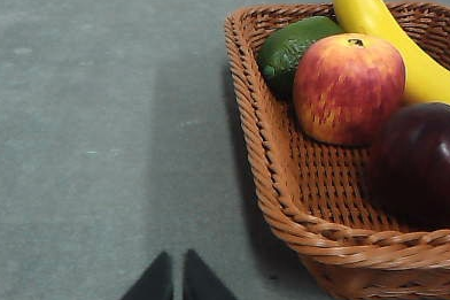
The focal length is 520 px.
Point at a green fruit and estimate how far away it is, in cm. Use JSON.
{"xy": [282, 48], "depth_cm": 38.6}
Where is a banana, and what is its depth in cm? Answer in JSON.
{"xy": [362, 13], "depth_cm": 39.4}
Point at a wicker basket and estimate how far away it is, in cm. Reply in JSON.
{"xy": [362, 254], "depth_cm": 20.4}
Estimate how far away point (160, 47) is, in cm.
52.6
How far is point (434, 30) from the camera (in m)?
0.433
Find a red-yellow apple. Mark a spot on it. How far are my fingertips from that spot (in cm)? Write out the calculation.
Where the fingertips would meet: at (182, 266), depth: about 12.3 cm
Red-yellow apple: at (349, 77), depth: about 31.7 cm
Ahead = object depth - fingertip depth = 31.7 - 12.3 = 19.4 cm
Right of the fingertips: about 10.3 cm
Down from the fingertips: about -6.8 cm
Straight-line distance = sqrt(ahead^2 + right^2 + down^2) = sqrt(19.4^2 + 10.3^2 + (-6.8)^2) = 23.0 cm
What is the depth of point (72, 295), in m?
0.260
